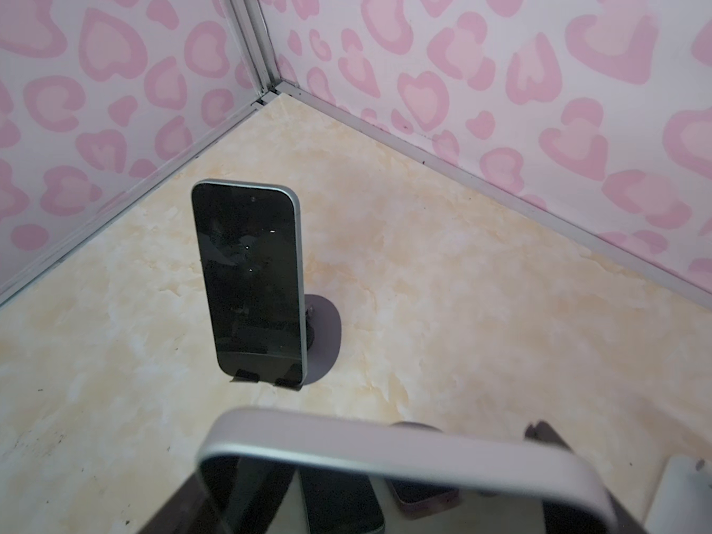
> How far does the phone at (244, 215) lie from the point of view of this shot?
22.7 cm
